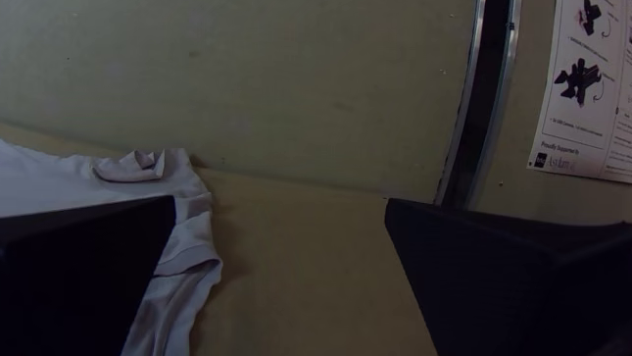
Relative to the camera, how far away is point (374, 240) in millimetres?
438

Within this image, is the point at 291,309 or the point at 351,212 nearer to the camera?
the point at 291,309

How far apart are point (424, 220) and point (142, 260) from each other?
0.255 ft

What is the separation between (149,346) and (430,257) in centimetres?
21.1

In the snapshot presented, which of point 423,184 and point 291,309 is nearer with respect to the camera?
point 291,309

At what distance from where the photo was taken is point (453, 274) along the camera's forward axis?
77 mm

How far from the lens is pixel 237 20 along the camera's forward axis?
0.489 meters

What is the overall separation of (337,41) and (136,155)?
0.378 m

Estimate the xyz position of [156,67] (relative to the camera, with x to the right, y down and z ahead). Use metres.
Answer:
(-0.266, -0.180, 0.495)

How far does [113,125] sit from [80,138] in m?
0.079

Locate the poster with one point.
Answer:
[618, 44]

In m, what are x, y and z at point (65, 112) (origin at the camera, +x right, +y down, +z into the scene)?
(-0.466, -0.105, 0.494)

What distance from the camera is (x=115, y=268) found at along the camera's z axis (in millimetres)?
69

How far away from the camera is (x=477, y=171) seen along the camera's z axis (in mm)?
634

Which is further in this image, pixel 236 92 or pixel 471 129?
pixel 471 129

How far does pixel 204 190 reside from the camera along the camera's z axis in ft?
1.468

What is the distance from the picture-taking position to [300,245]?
39.0 centimetres

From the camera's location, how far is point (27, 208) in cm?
27.8
